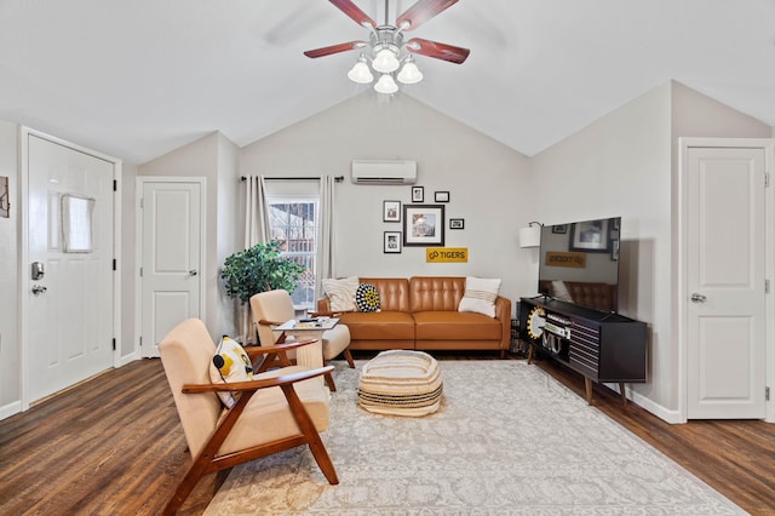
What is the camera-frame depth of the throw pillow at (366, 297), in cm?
455.3
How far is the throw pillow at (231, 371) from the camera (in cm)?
188.4
